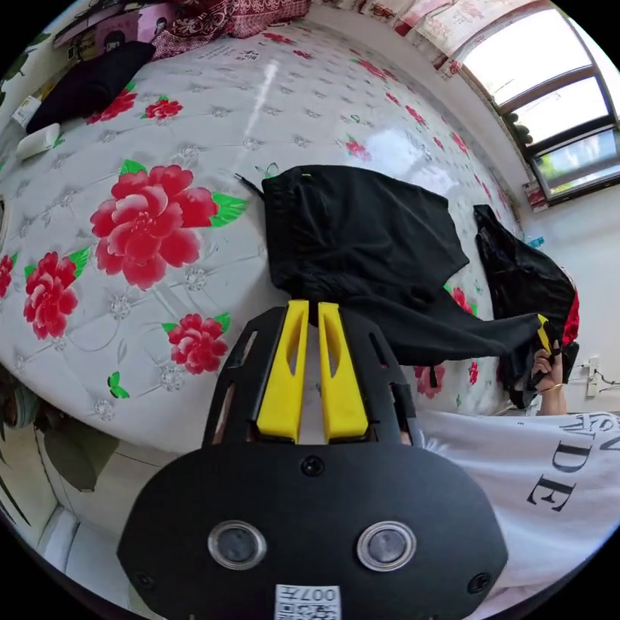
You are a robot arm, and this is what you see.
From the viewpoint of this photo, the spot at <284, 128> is 34 centimeters away.
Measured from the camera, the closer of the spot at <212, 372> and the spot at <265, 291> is the spot at <212, 372>.
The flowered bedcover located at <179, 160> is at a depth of 25 centimeters.
